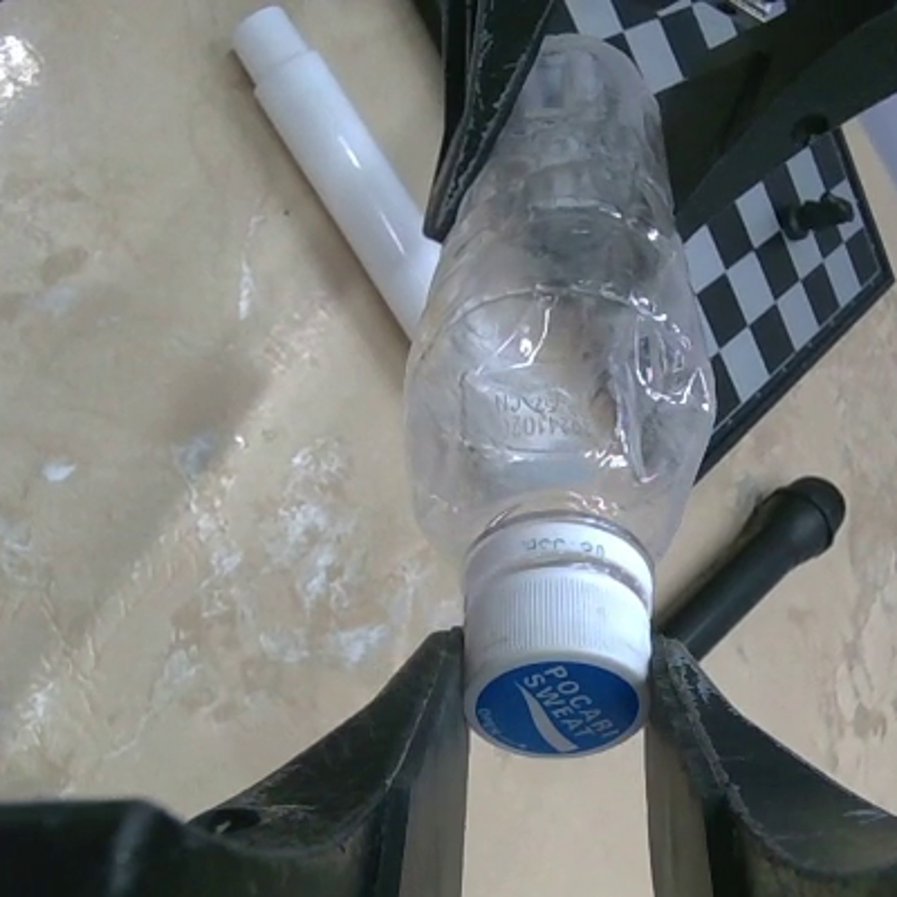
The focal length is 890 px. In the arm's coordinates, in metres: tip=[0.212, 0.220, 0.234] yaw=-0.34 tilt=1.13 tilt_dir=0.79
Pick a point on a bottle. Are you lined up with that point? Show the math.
Bottle: at (557, 382)
Where the gripper would land if it went straight down: (146, 638)
Gap right in the image: about -0.003 m
Gap up in the image: about 0.045 m
Image right, in the arm's axes = (cos(yaw), sin(yaw)) = (cos(-0.34), sin(-0.34)) = (0.943, -0.333)
Image up, in the arm's axes = (-sin(yaw), cos(yaw)) = (0.333, 0.943)
Move = gap right * image right + gap up * image up = -0.003 * (0.943, -0.333) + 0.045 * (0.333, 0.943) = (0.012, 0.043) m
Goal = tip + move = (0.212, 0.220) + (0.012, 0.043) = (0.224, 0.263) m
Length of the move = sqrt(0.012^2 + 0.043^2) = 0.045 m
Lined up (within 0.02 m)? 0.045 >= 0.02, so no
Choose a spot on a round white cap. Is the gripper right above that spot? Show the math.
Round white cap: at (557, 588)
Where the gripper would land if it went straight down: (146, 638)
Gap right in the image: about -0.012 m, after correcting for the viewing angle (in raw pixels, the point is right of the landing spot)
Gap up in the image: about 0.011 m
Image right, in the arm's axes = (cos(yaw), sin(yaw)) = (cos(-0.34), sin(-0.34)) = (0.943, -0.333)
Image up, in the arm's axes = (-sin(yaw), cos(yaw)) = (0.333, 0.943)
Move = gap right * image right + gap up * image up = -0.012 * (0.943, -0.333) + 0.011 * (0.333, 0.943) = (-0.008, 0.014) m
Goal = tip + move = (0.212, 0.220) + (-0.008, 0.014) = (0.204, 0.234) m
Length of the move = sqrt((-0.008)^2 + 0.014^2) = 0.016 m
Lined up (within 0.02 m)? 0.016 < 0.02, so yes
